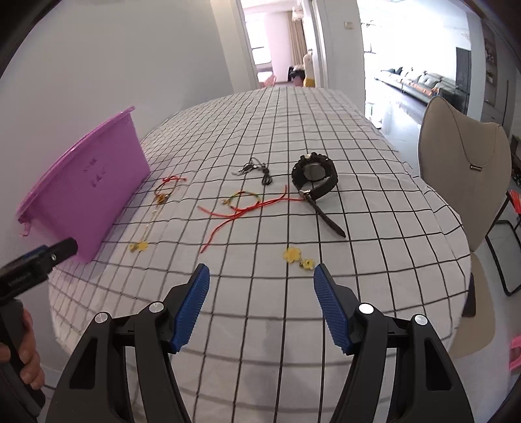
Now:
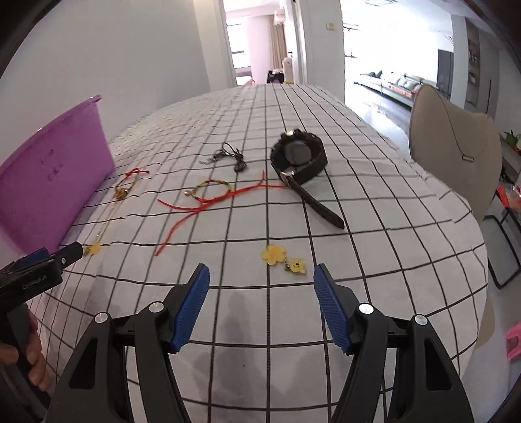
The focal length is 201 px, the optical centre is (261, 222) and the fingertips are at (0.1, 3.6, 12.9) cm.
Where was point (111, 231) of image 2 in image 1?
[157, 231]
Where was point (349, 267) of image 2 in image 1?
[348, 267]
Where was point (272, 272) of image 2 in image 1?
[290, 268]
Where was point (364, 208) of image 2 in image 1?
[364, 220]
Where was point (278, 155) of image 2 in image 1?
[297, 174]
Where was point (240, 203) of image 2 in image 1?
[267, 213]
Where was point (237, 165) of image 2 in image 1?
[264, 179]
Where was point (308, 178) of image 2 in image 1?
[321, 194]
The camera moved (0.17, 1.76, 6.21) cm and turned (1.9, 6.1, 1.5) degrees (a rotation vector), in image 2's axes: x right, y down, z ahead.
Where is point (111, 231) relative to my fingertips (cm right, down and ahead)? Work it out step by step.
In image 1: (157, 231)
Lens distortion: too large to triangulate
Estimated depth ≈ 21.6 cm
Right of the camera ≈ -20.2 cm
Down from the camera ≈ 1.2 cm
Offset = (right, down, depth) − fingertips = (-20.2, 1.2, 21.6) − (0.1, 3.6, 12.9) = (-20.3, -2.4, 8.7) cm
Between the fingers? no
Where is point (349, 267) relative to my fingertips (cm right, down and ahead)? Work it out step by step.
In image 1: (348, 267)
Lens distortion: too large to triangulate
Estimated depth ≈ 15.0 cm
Right of the camera ≈ 7.2 cm
Down from the camera ≈ 3.7 cm
Offset = (right, down, depth) − fingertips = (7.2, 3.7, 15.0) − (0.1, 3.6, 12.9) = (7.1, 0.1, 2.1) cm
Between the fingers? no
